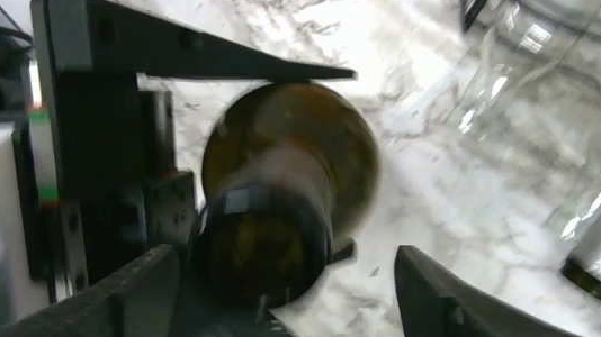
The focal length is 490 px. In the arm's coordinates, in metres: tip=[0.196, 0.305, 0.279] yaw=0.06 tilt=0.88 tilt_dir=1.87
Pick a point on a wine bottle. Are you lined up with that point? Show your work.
Wine bottle: pixel (265, 194)
Where the gripper would land if lowered straight down: (388, 205)
Error right in the picture ≈ 0.003 m
Error up in the picture ≈ 0.019 m
Picture right, in the arm's axes = (cos(yaw), sin(yaw)) = (cos(0.06), sin(0.06)) = (0.998, 0.060)
Picture up, in the arm's axes = (-sin(yaw), cos(yaw)) = (-0.060, 0.998)
Move = error right · picture right + error up · picture up = 0.003 · (0.998, 0.060) + 0.019 · (-0.060, 0.998) = (0.002, 0.019) m
Target = tip + move = (0.196, 0.305) + (0.002, 0.019) = (0.198, 0.324) m
Distance to move = √(0.002² + 0.019²) = 0.019 m
Lined up (within 0.02 m)? 0.019 < 0.02, so yes
